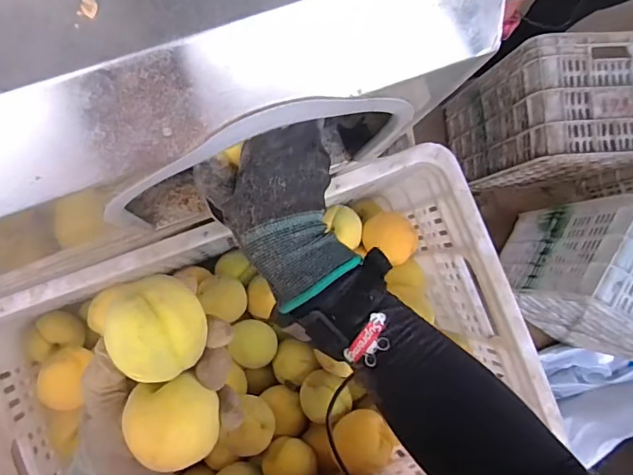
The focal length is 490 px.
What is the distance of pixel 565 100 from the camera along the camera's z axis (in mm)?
1140

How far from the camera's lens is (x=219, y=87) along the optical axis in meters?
0.213

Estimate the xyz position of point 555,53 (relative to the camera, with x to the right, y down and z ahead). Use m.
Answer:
(0.531, -0.410, 1.129)

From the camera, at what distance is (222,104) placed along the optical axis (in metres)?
0.219

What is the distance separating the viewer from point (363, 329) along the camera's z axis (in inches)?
13.38

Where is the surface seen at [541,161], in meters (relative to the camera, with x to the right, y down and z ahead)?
(0.526, -0.179, 1.182)

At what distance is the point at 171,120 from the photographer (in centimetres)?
21.4

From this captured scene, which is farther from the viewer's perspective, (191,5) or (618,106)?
(618,106)

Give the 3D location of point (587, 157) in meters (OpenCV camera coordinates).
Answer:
(0.628, -0.185, 1.180)

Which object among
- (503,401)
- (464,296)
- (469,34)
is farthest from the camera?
(464,296)

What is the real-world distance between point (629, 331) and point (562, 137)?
467 mm

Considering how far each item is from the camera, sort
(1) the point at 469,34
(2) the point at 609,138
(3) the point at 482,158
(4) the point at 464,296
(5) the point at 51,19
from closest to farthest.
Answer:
(5) the point at 51,19, (1) the point at 469,34, (4) the point at 464,296, (2) the point at 609,138, (3) the point at 482,158

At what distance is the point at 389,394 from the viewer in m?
0.341

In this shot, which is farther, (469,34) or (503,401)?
(503,401)

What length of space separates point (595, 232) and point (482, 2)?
3.921 feet

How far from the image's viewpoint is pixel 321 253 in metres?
0.351

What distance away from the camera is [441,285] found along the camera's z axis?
0.649 m

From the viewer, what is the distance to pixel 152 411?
30.7cm

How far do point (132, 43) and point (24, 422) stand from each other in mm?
481

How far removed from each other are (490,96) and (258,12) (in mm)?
1276

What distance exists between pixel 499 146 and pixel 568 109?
213 millimetres

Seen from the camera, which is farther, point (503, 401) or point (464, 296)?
point (464, 296)

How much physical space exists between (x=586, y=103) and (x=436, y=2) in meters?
1.093
